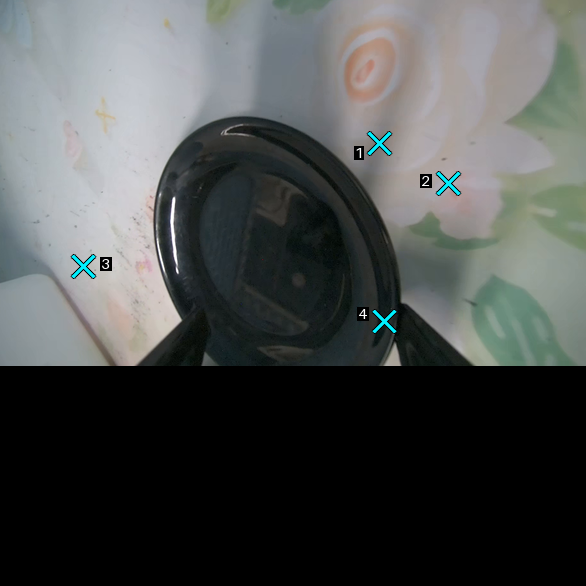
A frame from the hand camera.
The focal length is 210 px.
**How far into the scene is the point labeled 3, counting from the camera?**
approximately 9.7 in

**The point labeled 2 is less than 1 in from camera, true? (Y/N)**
N

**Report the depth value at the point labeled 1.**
approximately 3.8 in

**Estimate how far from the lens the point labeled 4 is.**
approximately 3.5 in

